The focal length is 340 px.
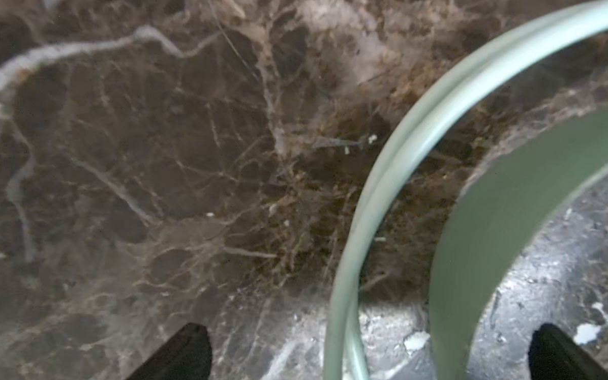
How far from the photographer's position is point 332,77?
0.108 m

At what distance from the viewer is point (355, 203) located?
0.115 metres

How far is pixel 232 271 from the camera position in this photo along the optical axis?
12.5 cm

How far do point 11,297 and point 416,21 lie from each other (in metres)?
0.157

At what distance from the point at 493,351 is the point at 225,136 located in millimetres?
118

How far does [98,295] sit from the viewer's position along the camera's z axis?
133 mm

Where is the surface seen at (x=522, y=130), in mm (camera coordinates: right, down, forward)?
(74, -18, 103)

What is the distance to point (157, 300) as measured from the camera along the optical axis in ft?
0.428

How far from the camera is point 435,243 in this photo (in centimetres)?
11.4

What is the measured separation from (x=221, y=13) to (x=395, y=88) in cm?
5.9

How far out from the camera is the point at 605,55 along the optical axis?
0.094 metres

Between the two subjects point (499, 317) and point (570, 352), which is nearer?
point (570, 352)

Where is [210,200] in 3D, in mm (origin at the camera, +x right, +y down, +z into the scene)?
(-29, 2, 121)

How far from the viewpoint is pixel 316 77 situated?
108 mm

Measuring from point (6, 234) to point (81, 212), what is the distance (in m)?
0.024

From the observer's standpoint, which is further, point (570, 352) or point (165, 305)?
point (165, 305)

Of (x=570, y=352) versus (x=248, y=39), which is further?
(x=248, y=39)
